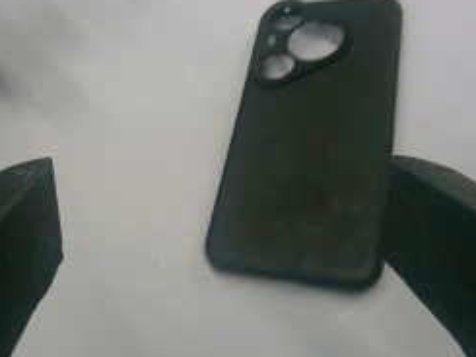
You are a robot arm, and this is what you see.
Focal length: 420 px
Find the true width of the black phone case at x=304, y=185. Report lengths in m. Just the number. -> 0.075
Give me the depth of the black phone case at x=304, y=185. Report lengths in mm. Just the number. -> 195
